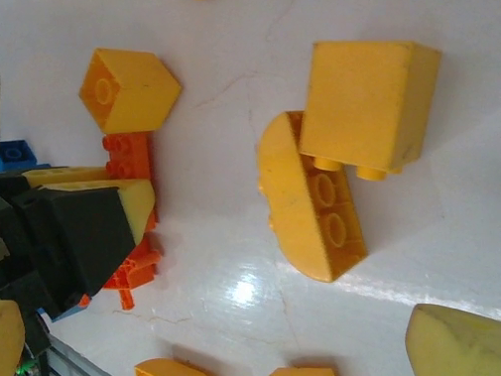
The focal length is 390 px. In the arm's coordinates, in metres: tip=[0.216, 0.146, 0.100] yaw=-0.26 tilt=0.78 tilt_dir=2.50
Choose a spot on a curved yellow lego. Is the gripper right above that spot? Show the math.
Curved yellow lego: pixel (330, 196)
Spot straight below the gripper: (337, 249)
Gap right in the image ≈ -0.009 m
Gap up in the image ≈ 0.016 m
Image right, in the arm's axes = (cos(yaw), sin(yaw)) = (cos(-0.26), sin(-0.26)) = (0.966, -0.257)
Image up, in the arm's axes = (-sin(yaw), cos(yaw)) = (0.257, 0.966)
Move = gap right * image right + gap up * image up = -0.009 * (0.966, -0.257) + 0.016 * (0.257, 0.966) = (-0.005, 0.018) m
New position = tip + move = (0.216, 0.146) + (-0.005, 0.018) = (0.211, 0.164) m
Length of the move = sqrt((-0.005)^2 + 0.018^2) = 0.019 m
Lined up (within 0.02 m)? 0.019 < 0.02, so yes
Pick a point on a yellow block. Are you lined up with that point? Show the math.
Yellow block: pixel (370, 102)
Spot straight below the gripper: (337, 249)
Gap right in the image ≈ 0.010 m
Gap up in the image ≈ 0.052 m
Image right, in the arm's axes = (cos(yaw), sin(yaw)) = (cos(-0.26), sin(-0.26)) = (0.966, -0.257)
Image up, in the arm's axes = (-sin(yaw), cos(yaw)) = (0.257, 0.966)
Move = gap right * image right + gap up * image up = 0.010 * (0.966, -0.257) + 0.052 * (0.257, 0.966) = (0.023, 0.048) m
New position = tip + move = (0.216, 0.146) + (0.023, 0.048) = (0.239, 0.194) m
Length of the move = sqrt(0.023^2 + 0.048^2) = 0.053 m
Lined up (within 0.02 m)? 0.053 >= 0.02, so no
